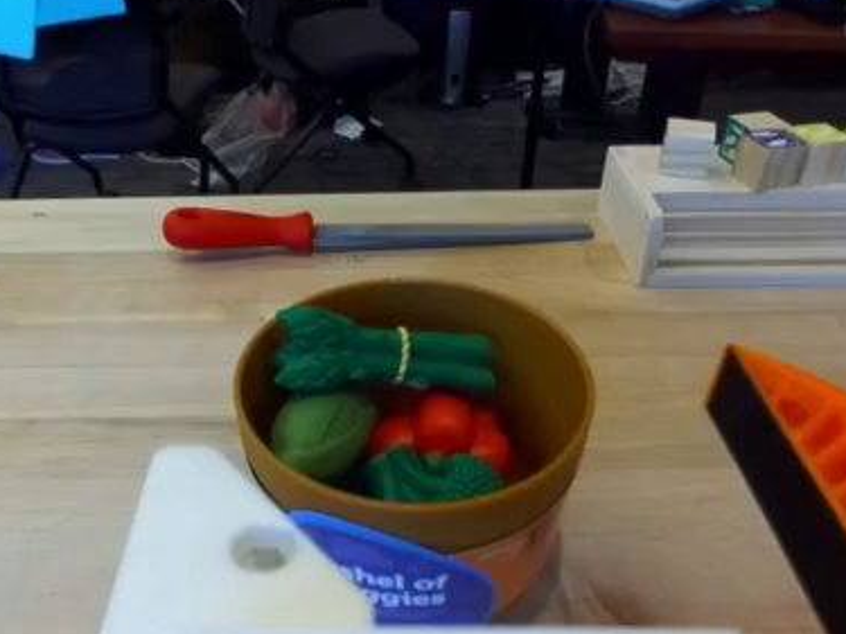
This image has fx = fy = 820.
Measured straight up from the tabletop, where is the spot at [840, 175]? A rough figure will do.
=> It's 2 inches up.
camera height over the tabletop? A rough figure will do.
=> It's 12 inches up.
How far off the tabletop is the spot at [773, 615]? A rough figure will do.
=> Its height is 0 inches.
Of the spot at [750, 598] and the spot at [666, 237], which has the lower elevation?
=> The spot at [750, 598] is lower.
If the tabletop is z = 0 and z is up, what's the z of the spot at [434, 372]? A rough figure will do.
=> Its height is 3 inches.
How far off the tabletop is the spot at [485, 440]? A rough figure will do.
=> Its height is 2 inches.
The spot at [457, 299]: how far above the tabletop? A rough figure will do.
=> Its height is 4 inches.
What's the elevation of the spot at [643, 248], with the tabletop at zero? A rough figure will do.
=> Its height is 1 inch.
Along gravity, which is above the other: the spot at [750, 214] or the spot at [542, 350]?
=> It's the spot at [542, 350].
